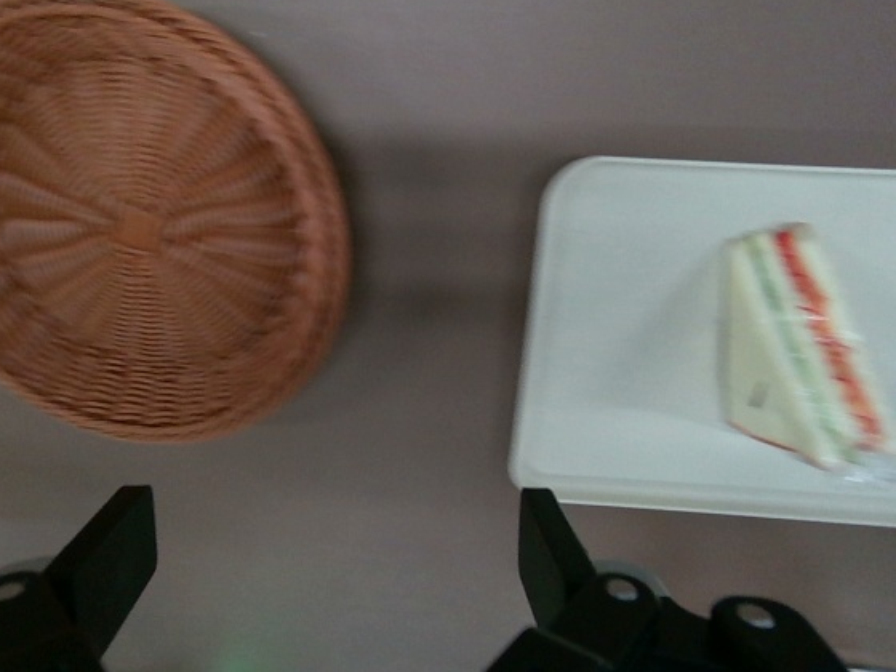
**Question:** What's bigger in reality, the sandwich or the basket at pixel x=114, y=210?
**Answer:** basket

**Question:** The sandwich is fixed in place; which horizontal direction should the basket at pixel x=114, y=210 be shifted to reach it?
**Answer:** right

**Question:** In this photo, which way must the basket at pixel x=114, y=210 travel vertically to reach the tray at pixel x=624, y=320: up or down?
**Answer:** down

**Question:** With respect to the basket at pixel x=114, y=210, is the tray at pixel x=624, y=320 on the right or the left as seen in the photo?
**Answer:** right

**Question:** Image-space vertical direction needed to move the basket at pixel x=114, y=210 onto the sandwich: up or down?
**Answer:** down

